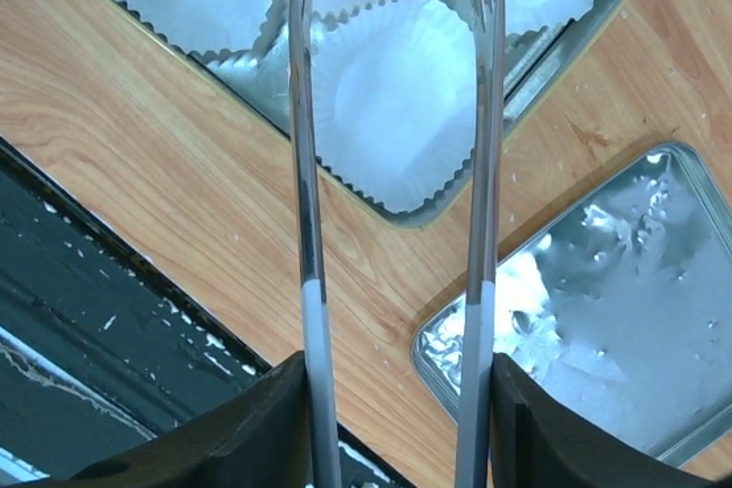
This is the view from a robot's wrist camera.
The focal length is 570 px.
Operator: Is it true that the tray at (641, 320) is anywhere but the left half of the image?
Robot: yes
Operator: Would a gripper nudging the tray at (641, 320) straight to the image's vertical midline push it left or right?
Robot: left
